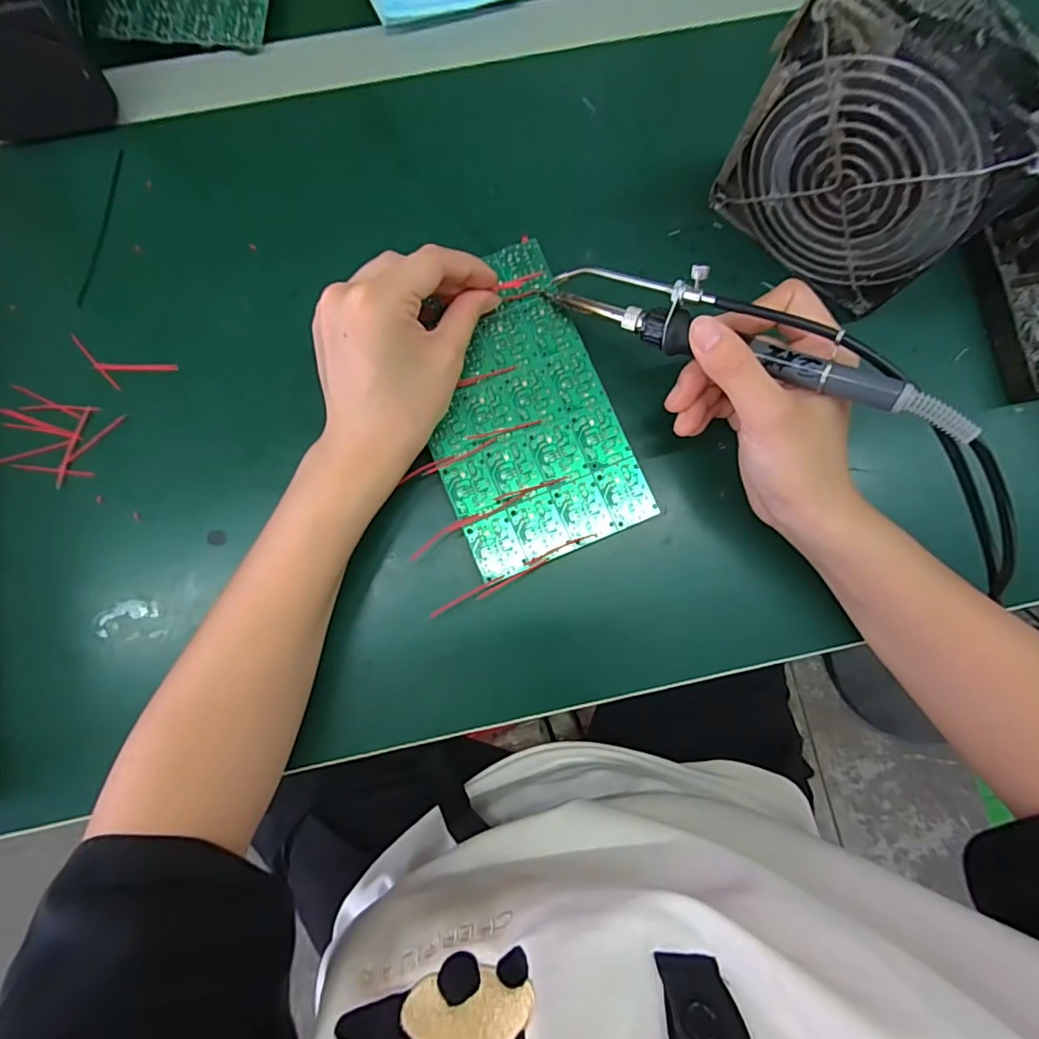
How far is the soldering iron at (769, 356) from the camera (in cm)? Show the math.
Opposite edges: (571, 272), (964, 445)
True span across the line of sight ≈ 20.1 cm
Span in the image = √((964 - 571)² + (445 - 272)²) = 429 px
Focal length ≈ 530 px
Depth = focal length · true span / span in the image = 530 · 20.1 / 429 = 24.8 cm
